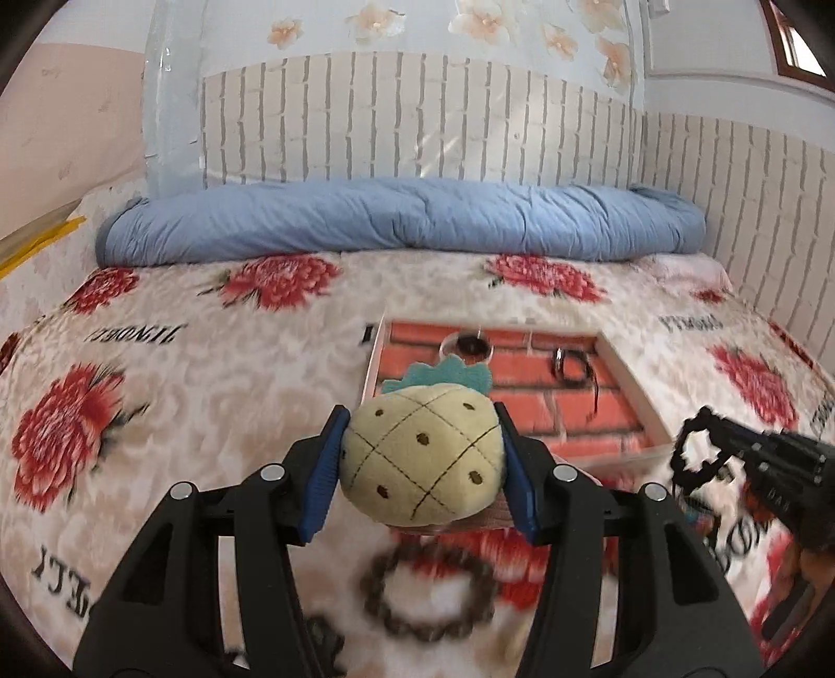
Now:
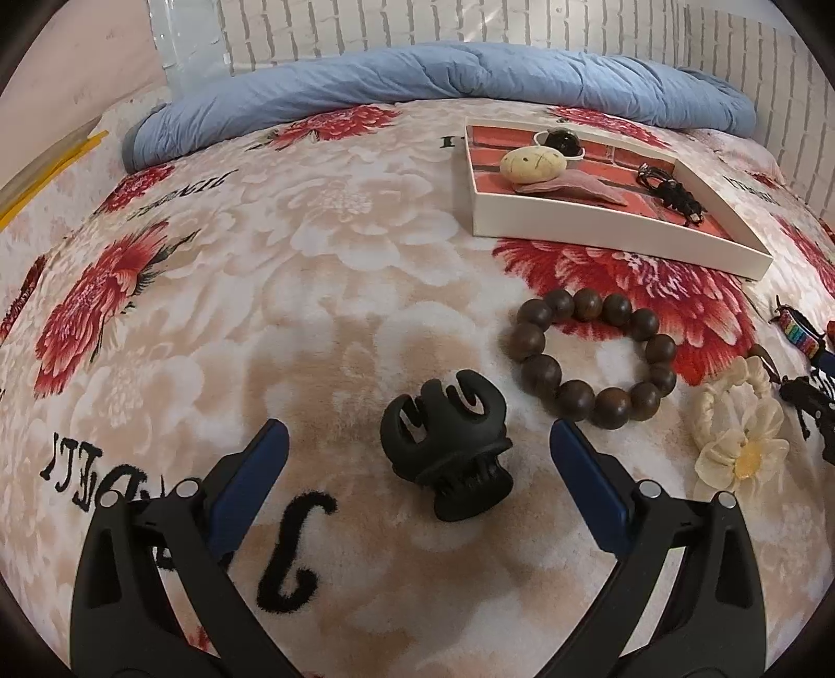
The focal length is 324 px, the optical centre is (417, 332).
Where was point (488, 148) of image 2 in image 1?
[401, 347]
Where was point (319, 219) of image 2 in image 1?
[240, 440]
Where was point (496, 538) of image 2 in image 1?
out of view
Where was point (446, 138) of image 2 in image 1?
[368, 328]
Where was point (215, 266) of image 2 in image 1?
[162, 458]
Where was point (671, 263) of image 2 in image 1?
hidden
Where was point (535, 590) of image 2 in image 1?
out of view
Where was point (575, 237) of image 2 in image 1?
hidden
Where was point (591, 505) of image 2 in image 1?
on the gripper
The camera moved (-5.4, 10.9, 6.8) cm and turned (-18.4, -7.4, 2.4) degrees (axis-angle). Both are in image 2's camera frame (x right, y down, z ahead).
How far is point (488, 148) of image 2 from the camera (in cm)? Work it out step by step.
In image 1: (401, 347)
Lens distortion: too large to triangulate
Depth ≈ 34.8 cm
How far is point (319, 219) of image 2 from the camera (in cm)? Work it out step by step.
In image 1: (240, 440)
Lens distortion: too large to triangulate
Depth ≈ 25.3 cm
